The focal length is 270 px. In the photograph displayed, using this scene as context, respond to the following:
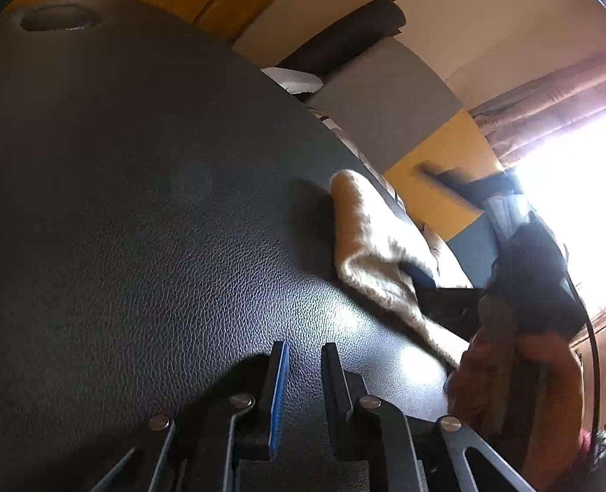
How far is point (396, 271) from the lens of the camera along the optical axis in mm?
235

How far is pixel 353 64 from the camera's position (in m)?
0.79

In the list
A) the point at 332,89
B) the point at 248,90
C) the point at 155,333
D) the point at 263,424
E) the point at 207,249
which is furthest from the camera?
the point at 332,89

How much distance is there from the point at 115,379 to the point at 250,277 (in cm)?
8.8

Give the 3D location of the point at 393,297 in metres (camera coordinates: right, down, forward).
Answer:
(0.074, 0.041, 0.207)

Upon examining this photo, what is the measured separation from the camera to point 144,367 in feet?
0.27

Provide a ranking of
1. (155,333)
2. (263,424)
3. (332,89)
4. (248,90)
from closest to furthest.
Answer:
(263,424) → (155,333) → (248,90) → (332,89)

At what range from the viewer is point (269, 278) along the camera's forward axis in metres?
0.15

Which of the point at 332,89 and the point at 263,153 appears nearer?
the point at 263,153

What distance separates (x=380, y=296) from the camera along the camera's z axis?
201mm

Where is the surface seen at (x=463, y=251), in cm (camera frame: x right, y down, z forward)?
(69.4, 0.8, 102.4)

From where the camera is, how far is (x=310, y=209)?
0.741ft

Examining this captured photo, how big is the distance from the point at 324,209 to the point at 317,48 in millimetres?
895

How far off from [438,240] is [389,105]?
53.2 cm

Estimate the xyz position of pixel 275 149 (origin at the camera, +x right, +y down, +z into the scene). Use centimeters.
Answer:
(-2.6, -9.3, 24.6)

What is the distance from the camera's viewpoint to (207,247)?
135 millimetres

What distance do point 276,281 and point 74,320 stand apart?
0.11 metres

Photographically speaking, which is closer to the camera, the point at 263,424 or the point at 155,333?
the point at 263,424

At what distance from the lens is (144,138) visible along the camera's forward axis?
14.2 cm

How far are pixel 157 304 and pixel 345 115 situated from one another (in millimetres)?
941

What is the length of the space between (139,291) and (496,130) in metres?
1.25

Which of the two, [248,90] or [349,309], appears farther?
[248,90]

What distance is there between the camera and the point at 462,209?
0.95 metres
